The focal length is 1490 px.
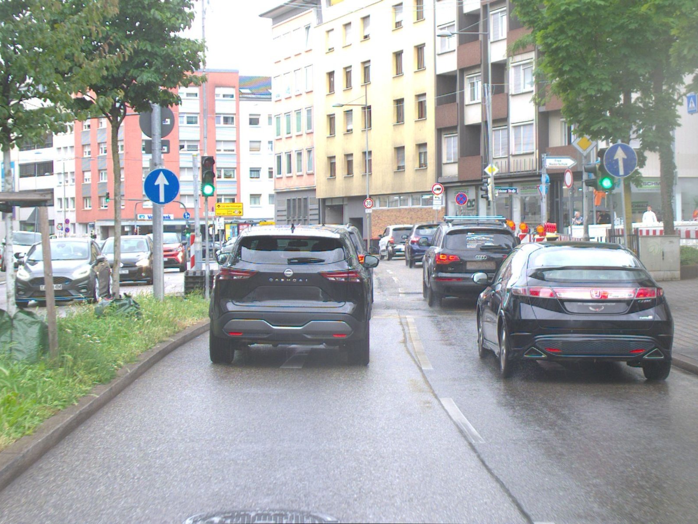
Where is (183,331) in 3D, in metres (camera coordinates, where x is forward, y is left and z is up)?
(19.98, 2.22, -0.92)

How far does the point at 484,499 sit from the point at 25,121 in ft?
21.4

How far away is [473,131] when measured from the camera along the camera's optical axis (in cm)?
7905

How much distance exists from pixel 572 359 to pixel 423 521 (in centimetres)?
723

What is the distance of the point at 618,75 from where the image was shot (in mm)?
26297

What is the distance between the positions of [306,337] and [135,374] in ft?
7.37

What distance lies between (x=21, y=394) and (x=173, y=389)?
3077 millimetres

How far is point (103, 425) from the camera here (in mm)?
11557

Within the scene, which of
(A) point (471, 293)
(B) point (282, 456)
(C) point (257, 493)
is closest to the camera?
(C) point (257, 493)

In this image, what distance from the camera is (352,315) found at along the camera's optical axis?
16204 mm

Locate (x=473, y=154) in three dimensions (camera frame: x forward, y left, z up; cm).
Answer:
(7894, -657, 562)

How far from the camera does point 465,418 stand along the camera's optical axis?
12489 mm

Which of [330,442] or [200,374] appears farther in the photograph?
[200,374]

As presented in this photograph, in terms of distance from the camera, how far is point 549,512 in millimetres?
8262

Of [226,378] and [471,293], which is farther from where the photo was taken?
[471,293]

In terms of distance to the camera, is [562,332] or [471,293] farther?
[471,293]

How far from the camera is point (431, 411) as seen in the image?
12806 millimetres

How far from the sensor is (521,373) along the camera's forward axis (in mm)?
15151

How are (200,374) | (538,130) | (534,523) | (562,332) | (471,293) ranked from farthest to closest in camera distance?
(538,130), (471,293), (200,374), (562,332), (534,523)

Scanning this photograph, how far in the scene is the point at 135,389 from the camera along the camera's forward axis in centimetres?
1390

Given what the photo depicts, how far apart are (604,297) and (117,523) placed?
8087mm

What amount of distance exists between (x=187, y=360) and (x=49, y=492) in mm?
9182

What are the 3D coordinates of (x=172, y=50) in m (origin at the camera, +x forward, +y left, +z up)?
(19.55, 2.31, 2.75)
